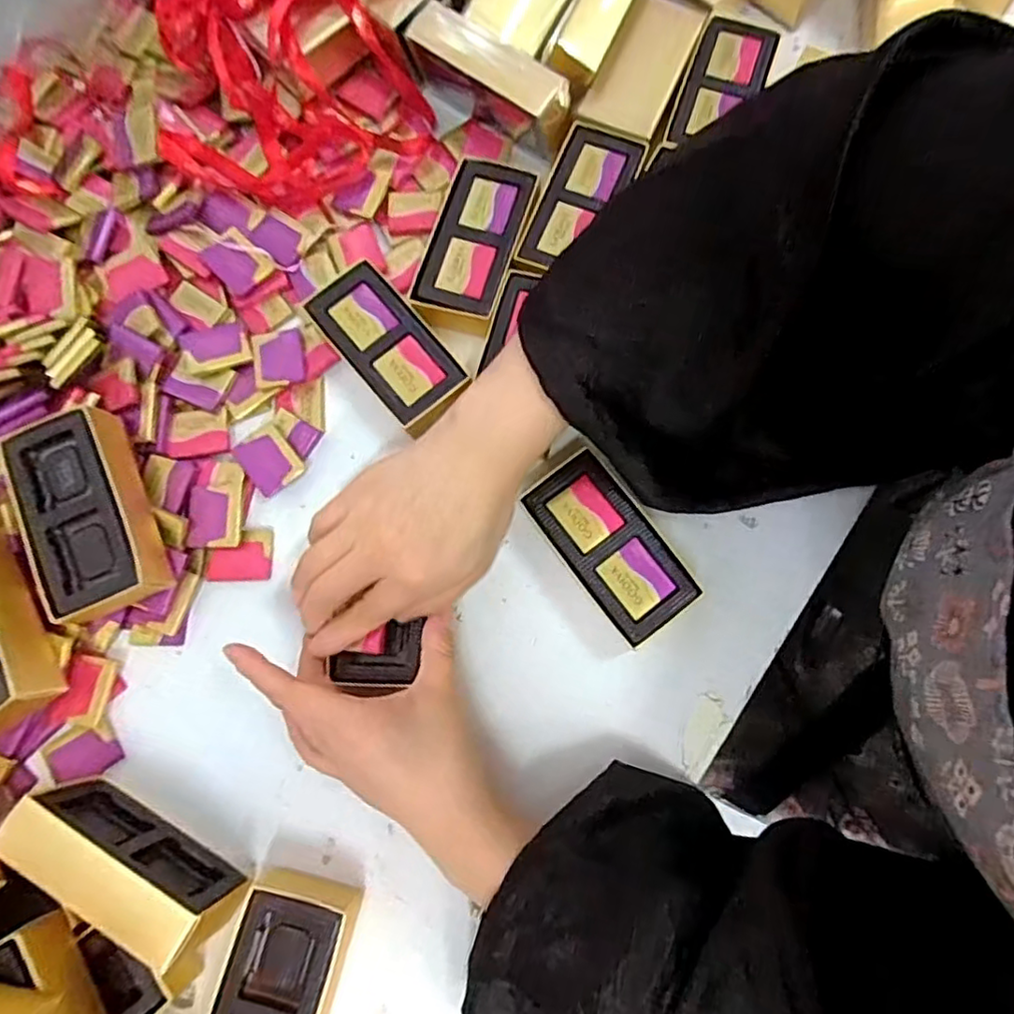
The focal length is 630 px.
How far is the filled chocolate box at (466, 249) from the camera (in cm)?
42.7
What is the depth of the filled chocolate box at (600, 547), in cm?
38.7
